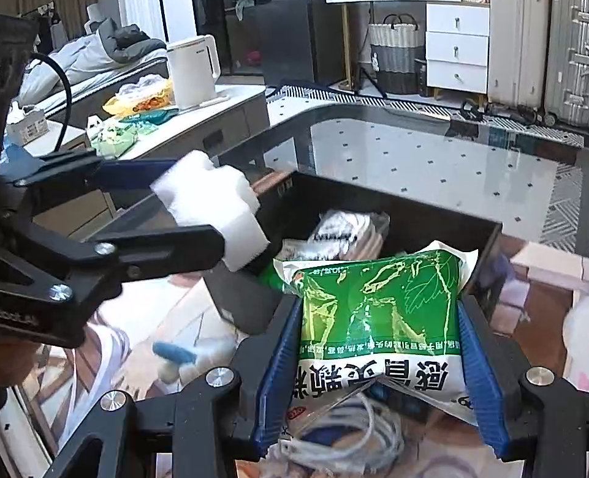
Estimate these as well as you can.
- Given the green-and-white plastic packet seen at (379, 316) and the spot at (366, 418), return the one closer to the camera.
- The green-and-white plastic packet seen at (379, 316), I think.
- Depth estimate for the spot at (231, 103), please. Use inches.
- It's 44.0 in away.
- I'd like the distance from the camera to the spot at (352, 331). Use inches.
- About 4.3 in.
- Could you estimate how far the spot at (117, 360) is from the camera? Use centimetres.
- The spot at (117, 360) sits about 27.4 cm away.
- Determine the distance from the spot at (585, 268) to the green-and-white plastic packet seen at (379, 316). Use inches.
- About 10.6 in apart.
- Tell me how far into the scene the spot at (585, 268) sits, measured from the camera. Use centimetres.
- Maybe 25.7 cm.
